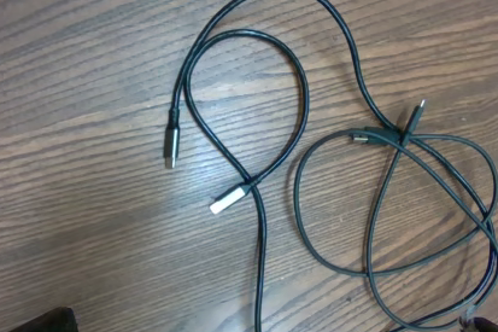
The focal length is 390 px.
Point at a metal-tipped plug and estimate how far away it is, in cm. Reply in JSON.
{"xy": [238, 192], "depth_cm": 29.8}
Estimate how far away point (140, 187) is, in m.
0.285
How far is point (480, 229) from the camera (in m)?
0.372
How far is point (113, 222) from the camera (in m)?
0.282
